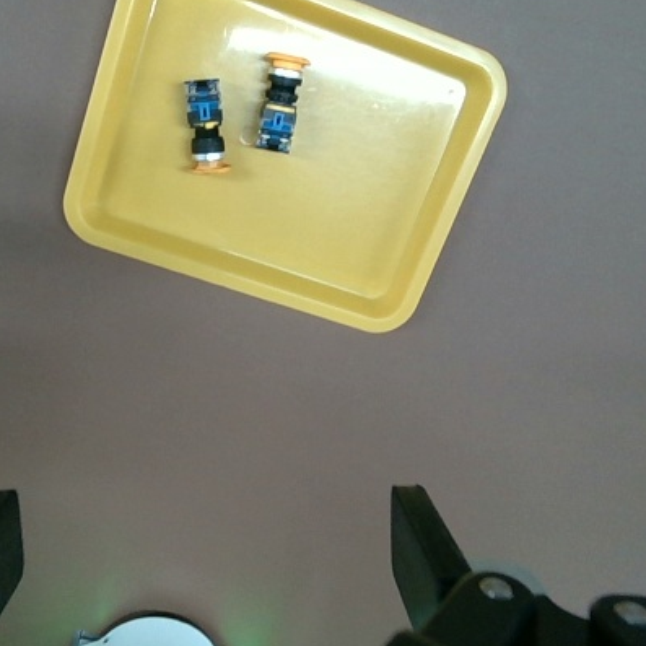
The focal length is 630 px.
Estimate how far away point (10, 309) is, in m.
0.600
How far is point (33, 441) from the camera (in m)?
0.637
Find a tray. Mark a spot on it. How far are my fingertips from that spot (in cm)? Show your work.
Where the fingertips would meet: at (206, 497), depth ≈ 16.4 cm
Tray: at (342, 233), depth ≈ 58.8 cm
Ahead = object depth - fingertip depth = 58.8 - 16.4 = 42.4 cm
Right of the fingertips ≈ 9.9 cm
Down from the fingertips ≈ -9.2 cm
Straight-line distance = √(ahead² + right² + down²) = √(42.4² + 9.9² + (-9.2)²) = 44.5 cm
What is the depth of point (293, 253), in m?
0.593
